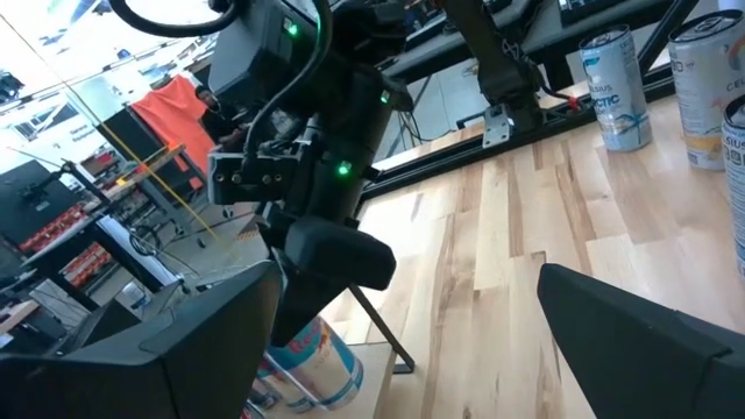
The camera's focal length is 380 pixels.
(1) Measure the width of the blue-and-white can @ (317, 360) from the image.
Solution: 5 cm.
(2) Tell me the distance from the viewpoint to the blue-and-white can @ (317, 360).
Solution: 29 cm.
